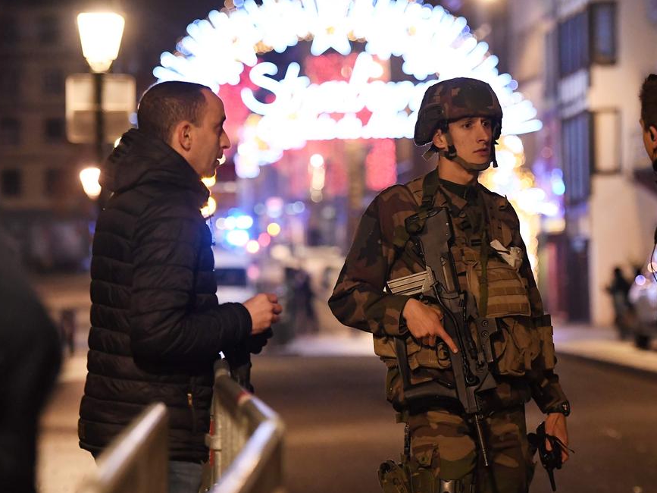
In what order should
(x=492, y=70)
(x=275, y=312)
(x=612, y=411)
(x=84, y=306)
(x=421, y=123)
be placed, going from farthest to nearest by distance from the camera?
(x=84, y=306)
(x=492, y=70)
(x=612, y=411)
(x=421, y=123)
(x=275, y=312)

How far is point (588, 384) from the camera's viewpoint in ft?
65.8

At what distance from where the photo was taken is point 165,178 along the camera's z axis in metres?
4.55

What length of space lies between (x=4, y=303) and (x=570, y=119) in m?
42.5

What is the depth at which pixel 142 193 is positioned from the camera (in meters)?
4.50

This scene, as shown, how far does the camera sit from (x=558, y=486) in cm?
1021

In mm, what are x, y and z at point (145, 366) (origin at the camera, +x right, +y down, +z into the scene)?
(-530, 349, 4385)

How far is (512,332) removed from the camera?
5.29m

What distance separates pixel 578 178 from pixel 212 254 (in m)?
39.2

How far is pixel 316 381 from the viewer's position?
2096 cm

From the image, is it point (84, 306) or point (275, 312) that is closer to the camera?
point (275, 312)

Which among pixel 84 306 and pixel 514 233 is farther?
pixel 84 306

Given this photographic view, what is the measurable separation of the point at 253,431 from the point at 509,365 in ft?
4.76

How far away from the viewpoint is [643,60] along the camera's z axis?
1617 inches

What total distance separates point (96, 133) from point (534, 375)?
1120 centimetres

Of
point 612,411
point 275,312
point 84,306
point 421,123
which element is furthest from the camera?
point 84,306

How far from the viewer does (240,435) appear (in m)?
4.47

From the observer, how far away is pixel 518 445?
5.29 metres

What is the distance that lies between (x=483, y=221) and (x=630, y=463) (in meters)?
6.43

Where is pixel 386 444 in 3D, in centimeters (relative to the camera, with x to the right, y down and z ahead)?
(49, 167, 1272)

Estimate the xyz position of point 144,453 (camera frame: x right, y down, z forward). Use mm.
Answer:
(-433, 485, 3549)

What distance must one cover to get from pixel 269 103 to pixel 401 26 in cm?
396
